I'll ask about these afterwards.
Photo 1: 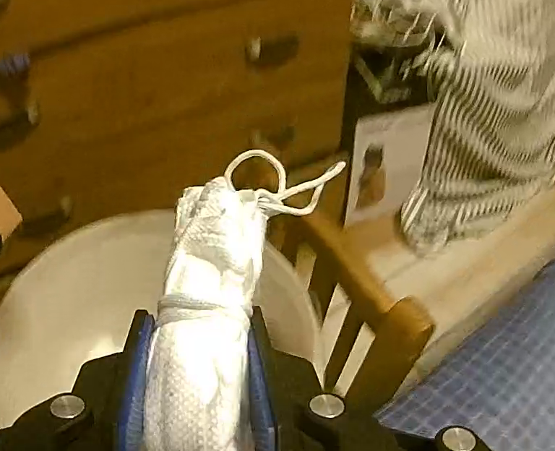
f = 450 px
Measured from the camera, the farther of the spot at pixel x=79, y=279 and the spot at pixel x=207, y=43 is the spot at pixel x=207, y=43.
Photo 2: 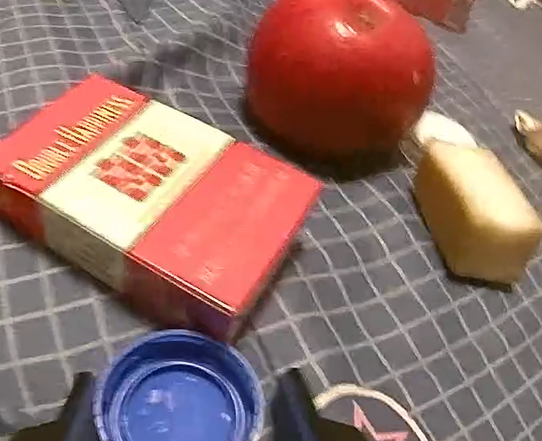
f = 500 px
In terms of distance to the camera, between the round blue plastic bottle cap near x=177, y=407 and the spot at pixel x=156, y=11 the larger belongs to the spot at pixel x=156, y=11.
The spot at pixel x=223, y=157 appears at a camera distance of 0.136 m.
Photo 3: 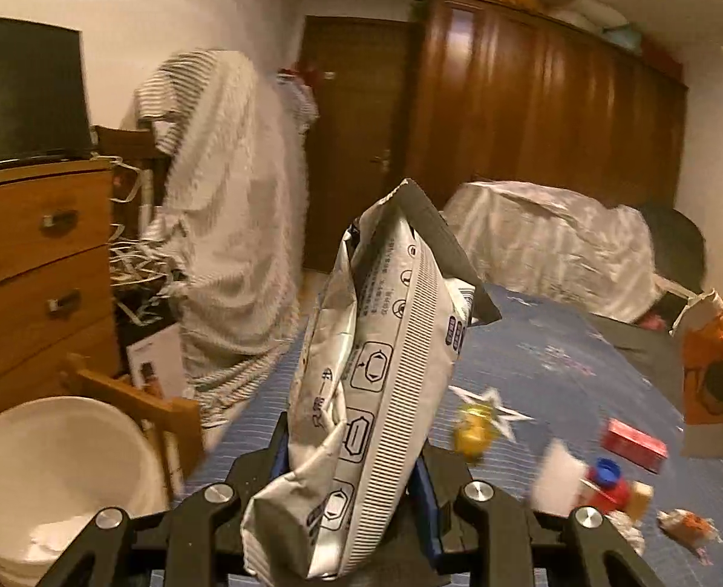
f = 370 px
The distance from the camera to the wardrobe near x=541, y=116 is 1.849 m.
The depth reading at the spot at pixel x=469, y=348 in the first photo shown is 0.340 m.
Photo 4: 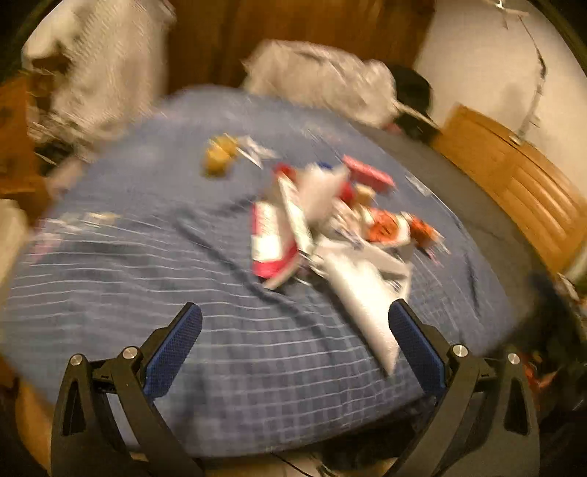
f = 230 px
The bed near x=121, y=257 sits 0.169 m from the camera.
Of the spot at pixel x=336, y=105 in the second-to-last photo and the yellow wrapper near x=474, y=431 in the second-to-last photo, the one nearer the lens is the yellow wrapper near x=474, y=431 in the second-to-last photo.
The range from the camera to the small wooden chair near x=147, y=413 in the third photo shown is 0.388 m.
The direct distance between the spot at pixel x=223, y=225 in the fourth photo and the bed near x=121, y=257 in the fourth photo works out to 0.120 m.
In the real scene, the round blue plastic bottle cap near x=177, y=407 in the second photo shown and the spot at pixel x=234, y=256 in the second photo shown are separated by 0.037 m, point to point.
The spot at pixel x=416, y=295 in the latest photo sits 0.255 m from the camera.
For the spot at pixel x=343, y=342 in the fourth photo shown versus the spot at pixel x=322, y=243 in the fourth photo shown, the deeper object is the spot at pixel x=322, y=243 in the fourth photo shown.
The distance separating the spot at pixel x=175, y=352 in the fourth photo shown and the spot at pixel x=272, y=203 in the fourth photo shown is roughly 0.218 m.
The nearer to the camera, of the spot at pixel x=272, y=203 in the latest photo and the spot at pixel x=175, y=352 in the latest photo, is the spot at pixel x=175, y=352 in the latest photo.
